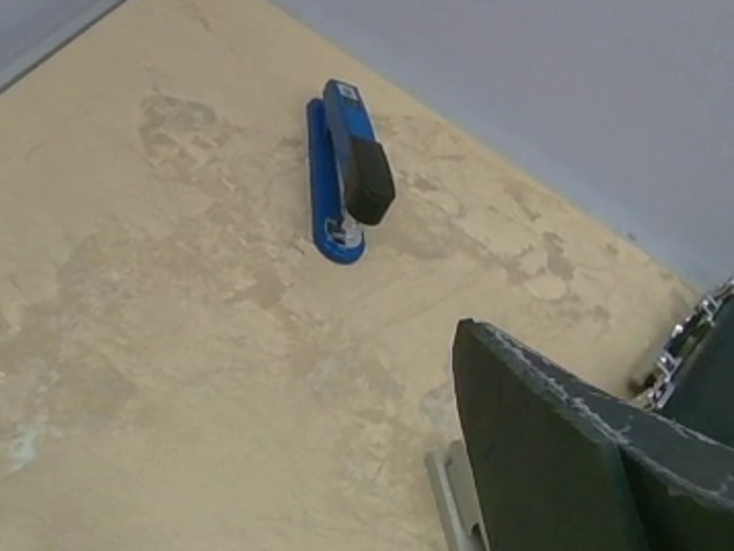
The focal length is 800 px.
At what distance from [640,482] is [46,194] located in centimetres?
43.8

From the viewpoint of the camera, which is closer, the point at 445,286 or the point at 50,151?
the point at 50,151

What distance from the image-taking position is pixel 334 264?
0.544 metres

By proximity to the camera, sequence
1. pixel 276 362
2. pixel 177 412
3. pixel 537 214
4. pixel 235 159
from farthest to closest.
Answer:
pixel 537 214
pixel 235 159
pixel 276 362
pixel 177 412

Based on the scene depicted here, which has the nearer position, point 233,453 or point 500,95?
point 233,453

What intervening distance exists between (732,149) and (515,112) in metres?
0.175

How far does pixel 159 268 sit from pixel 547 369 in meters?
0.380

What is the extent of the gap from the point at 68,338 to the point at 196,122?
0.665ft

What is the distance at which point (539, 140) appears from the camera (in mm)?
731

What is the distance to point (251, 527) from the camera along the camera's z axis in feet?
1.358

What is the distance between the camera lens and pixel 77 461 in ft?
1.264

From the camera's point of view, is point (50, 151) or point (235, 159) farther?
point (235, 159)

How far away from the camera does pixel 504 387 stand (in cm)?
12.6

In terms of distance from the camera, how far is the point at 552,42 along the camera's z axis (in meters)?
0.670

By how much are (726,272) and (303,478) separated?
0.484m

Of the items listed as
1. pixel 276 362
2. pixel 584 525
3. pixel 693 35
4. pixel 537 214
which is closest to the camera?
pixel 584 525

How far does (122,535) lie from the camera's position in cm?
37.8

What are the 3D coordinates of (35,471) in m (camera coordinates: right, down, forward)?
(-0.157, 0.094, 0.372)

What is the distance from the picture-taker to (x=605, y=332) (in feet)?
2.103

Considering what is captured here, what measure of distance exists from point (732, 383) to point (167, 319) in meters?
0.380

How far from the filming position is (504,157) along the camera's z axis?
2.351ft

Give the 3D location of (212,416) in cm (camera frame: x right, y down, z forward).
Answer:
(-8.4, 7.6, 43.6)

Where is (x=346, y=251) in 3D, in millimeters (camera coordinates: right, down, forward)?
(-15, -16, 545)
